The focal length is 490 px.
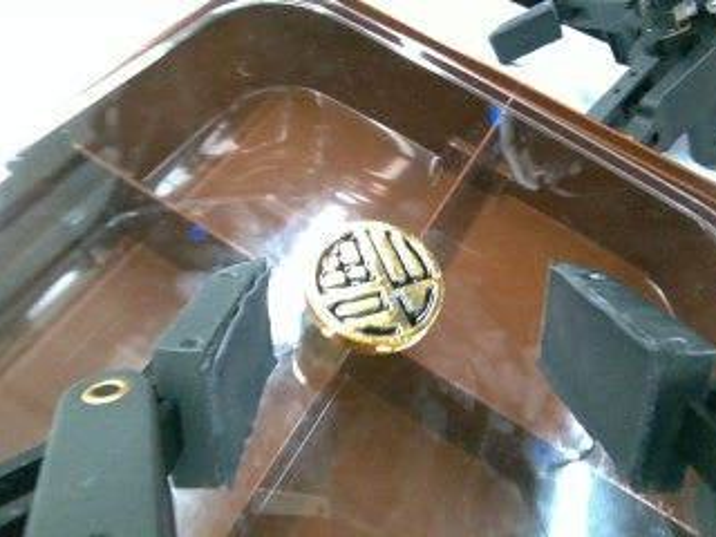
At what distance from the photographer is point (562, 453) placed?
7.42 inches

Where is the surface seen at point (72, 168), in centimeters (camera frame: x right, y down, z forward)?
(-10.7, -3.7, 18.3)

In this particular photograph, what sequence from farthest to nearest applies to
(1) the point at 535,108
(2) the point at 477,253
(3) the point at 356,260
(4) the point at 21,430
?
(2) the point at 477,253 → (1) the point at 535,108 → (4) the point at 21,430 → (3) the point at 356,260

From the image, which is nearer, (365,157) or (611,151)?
(611,151)

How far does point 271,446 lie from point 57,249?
11.5cm

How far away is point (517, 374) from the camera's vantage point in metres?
0.201

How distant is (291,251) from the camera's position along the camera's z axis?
214mm

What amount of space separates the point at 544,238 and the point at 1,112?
26.9 cm

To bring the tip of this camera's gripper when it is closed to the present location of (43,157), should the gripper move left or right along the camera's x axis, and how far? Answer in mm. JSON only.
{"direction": "left", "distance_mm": 122}

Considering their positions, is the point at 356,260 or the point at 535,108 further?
the point at 535,108

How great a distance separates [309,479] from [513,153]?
15.9 cm

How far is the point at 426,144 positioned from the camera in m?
0.245

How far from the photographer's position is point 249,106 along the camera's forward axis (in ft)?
0.817

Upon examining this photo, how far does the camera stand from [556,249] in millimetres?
232

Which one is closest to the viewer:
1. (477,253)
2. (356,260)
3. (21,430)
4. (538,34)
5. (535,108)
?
(356,260)

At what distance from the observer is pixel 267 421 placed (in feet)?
0.593

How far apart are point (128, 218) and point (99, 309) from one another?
40 millimetres

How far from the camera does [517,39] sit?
11.27 inches

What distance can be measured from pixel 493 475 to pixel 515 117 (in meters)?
0.143

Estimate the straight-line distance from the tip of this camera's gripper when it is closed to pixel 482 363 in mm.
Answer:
102

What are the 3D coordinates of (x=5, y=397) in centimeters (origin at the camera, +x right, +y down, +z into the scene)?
(-12.5, 4.6, 17.3)

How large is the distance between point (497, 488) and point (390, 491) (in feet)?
0.135

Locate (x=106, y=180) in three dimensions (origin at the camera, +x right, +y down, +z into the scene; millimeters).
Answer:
(-96, -34, 186)

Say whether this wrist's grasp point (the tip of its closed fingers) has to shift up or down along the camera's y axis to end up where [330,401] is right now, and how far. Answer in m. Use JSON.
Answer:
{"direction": "down", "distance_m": 0.044}

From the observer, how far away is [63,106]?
175 mm

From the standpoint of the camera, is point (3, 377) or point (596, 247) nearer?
point (3, 377)

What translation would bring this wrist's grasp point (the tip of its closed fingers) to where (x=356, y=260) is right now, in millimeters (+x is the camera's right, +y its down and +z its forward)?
(-11, -9, 2)
